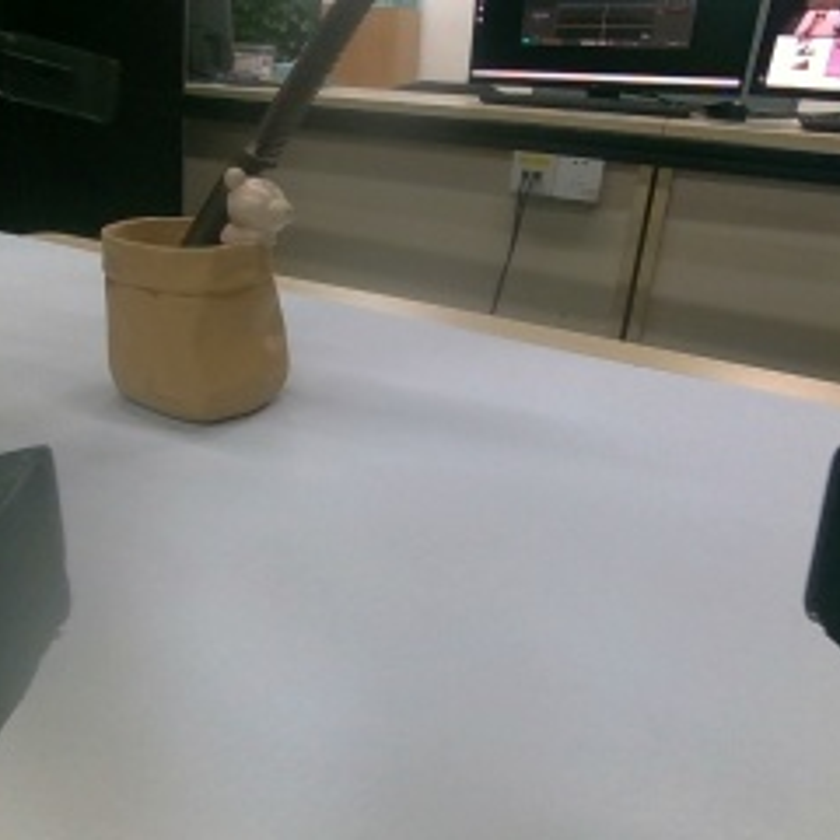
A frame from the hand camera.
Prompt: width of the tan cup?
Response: 7.6 cm

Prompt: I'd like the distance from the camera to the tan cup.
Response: Roughly 32.5 cm from the viewpoint.

